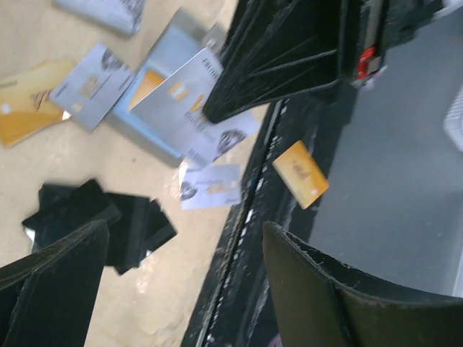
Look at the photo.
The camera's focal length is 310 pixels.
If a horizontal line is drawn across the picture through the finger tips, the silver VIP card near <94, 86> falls above it.
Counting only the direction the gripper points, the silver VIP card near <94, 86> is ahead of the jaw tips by 22 cm.
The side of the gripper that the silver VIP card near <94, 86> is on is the left.
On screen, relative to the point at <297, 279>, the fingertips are higher.
